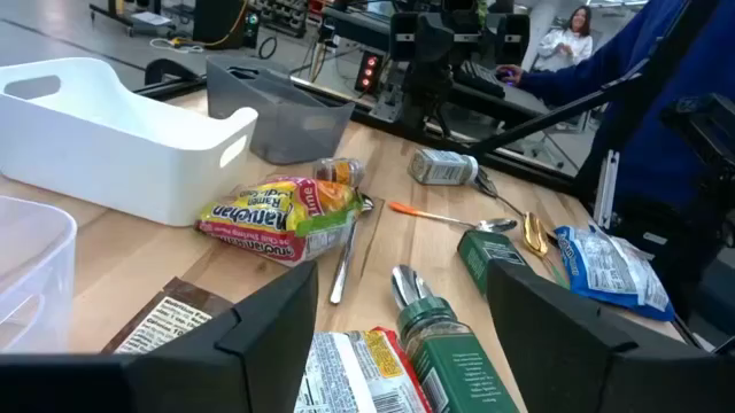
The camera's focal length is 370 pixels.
If objects are stored in an array ordered by image column, with index 0 at the left, which gets index 0: the ramen packet at (287, 217) or the green-capped spice jar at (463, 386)?

The ramen packet

So that the arms' paths don't cross, which object should the right-hand arm in the image handle, the brown packet at (182, 308) or the green-capped spice jar?

The green-capped spice jar

